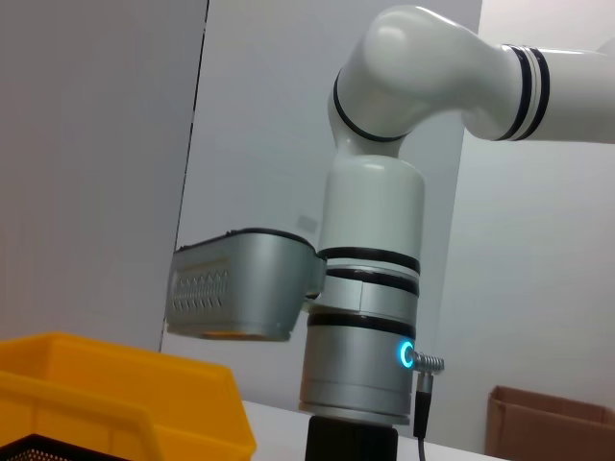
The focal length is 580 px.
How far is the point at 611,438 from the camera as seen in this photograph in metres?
2.277

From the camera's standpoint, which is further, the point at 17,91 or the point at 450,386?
the point at 450,386

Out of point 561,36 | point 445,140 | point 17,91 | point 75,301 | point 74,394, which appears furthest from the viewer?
point 561,36

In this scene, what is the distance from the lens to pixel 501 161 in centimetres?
247.5

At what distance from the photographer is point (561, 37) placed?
2.362 metres

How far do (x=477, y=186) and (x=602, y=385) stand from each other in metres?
0.965

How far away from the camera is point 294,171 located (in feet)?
2.864

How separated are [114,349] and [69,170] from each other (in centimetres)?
21.8

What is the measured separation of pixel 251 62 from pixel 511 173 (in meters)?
1.833

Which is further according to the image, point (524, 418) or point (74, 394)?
point (524, 418)

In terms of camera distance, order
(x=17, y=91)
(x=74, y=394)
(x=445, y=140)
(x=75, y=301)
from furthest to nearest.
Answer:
(x=445, y=140) → (x=75, y=301) → (x=17, y=91) → (x=74, y=394)

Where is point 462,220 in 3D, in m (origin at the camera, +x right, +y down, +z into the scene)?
(0.690, -0.055, 2.508)

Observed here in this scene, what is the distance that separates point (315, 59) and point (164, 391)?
55.6cm

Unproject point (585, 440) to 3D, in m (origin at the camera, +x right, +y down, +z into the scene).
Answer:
(1.109, 0.809, 2.303)

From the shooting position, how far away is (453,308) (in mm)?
2525

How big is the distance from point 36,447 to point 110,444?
61 millimetres

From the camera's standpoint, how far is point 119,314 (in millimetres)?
774

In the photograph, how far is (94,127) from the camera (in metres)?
0.684

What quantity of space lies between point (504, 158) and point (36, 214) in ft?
7.213

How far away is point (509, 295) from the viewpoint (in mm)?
2483

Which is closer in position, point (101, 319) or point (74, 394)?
point (74, 394)

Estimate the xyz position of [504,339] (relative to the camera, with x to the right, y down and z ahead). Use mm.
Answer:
(865, 452, 2501)

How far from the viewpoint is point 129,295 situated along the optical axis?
0.791 m
